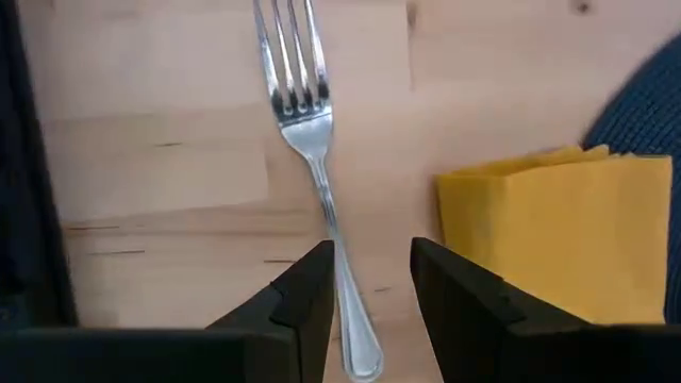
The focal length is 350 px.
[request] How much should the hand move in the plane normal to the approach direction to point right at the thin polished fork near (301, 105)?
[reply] The in-plane displacement from the gripper axis to the thin polished fork near (301, 105) amounts to 3.1 cm left and 3.8 cm up.
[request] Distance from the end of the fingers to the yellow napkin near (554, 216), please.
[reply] The fingertips are 11.0 cm from the yellow napkin near (554, 216).
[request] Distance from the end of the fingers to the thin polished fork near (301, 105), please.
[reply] The fingertips are 9.6 cm from the thin polished fork near (301, 105).
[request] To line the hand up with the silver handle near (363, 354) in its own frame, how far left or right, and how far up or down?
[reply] In gripper coordinates, pointing the fingers straight at the silver handle near (363, 354) calls for a shift of 0.1 cm right and 9.6 cm down.
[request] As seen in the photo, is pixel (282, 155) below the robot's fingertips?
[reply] No.
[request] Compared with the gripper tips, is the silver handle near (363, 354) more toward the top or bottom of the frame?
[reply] The silver handle near (363, 354) is nearer the bottom of the frame than the gripper tips.
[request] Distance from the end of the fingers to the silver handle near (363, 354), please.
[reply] The fingertips are 11.1 cm from the silver handle near (363, 354).
